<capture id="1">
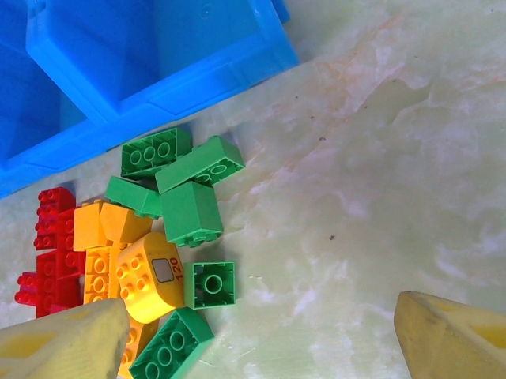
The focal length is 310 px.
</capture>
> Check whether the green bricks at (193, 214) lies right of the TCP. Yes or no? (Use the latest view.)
No
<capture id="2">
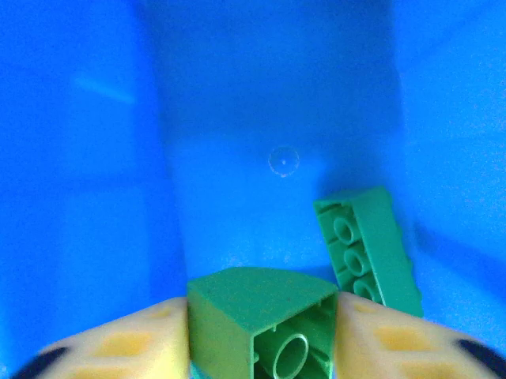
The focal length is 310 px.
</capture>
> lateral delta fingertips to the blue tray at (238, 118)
Left 0.4 inches
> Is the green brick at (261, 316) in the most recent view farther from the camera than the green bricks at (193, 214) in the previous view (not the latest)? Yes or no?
No
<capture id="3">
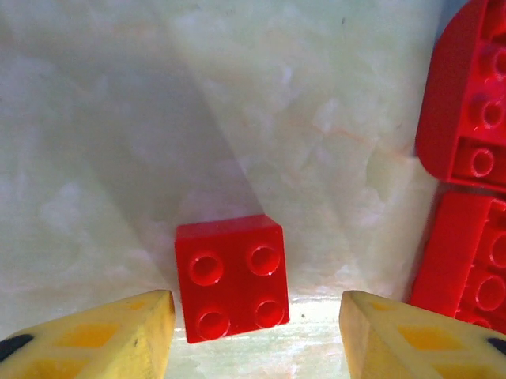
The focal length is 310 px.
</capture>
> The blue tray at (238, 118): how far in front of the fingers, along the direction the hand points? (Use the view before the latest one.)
Approximately 3.8 inches
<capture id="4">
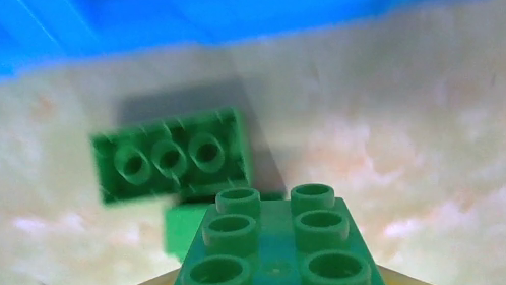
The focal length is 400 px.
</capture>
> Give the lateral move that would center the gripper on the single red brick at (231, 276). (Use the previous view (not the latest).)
Left 0.3 inches
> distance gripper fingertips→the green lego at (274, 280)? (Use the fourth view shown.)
Approximately 1.2 inches
